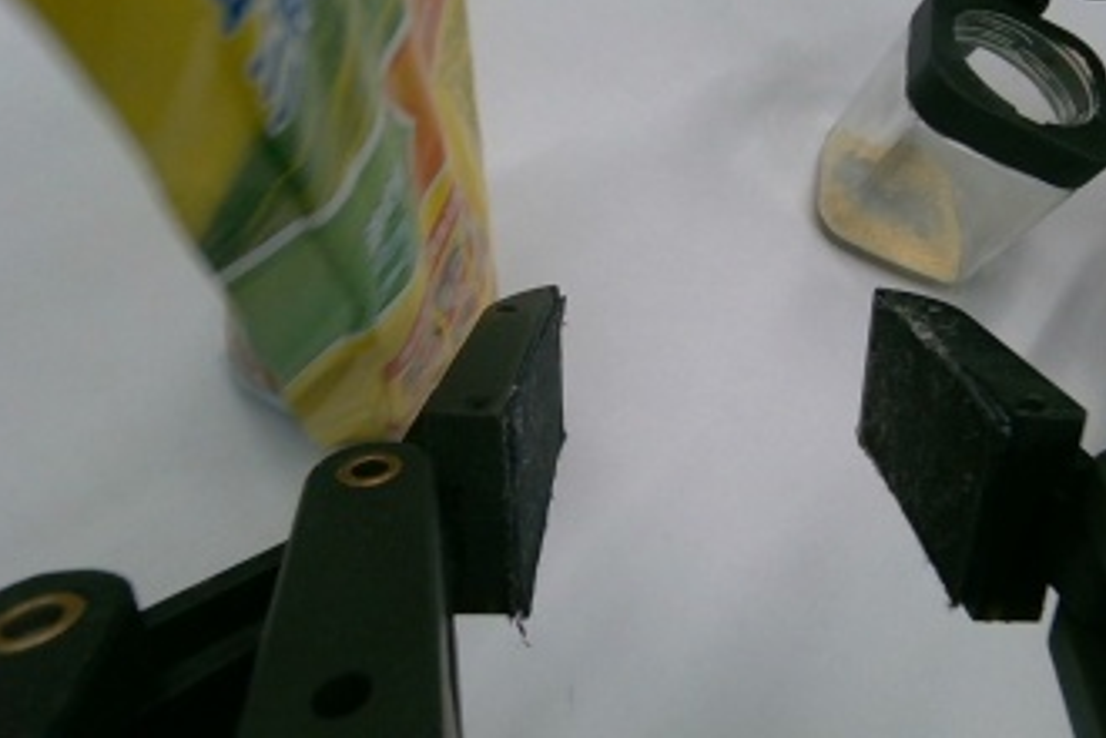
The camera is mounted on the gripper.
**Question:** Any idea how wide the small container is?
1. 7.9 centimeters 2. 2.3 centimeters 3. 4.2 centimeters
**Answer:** 1

